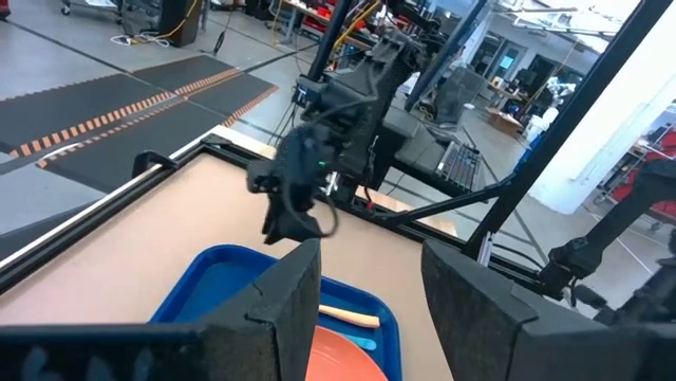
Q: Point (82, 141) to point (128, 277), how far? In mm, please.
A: 2093
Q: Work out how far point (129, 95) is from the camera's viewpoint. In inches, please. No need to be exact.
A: 110
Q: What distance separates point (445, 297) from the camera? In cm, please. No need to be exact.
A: 9
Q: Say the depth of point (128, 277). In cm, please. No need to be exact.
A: 52
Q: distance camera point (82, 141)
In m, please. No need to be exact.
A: 2.11
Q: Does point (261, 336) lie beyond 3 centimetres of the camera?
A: Yes.
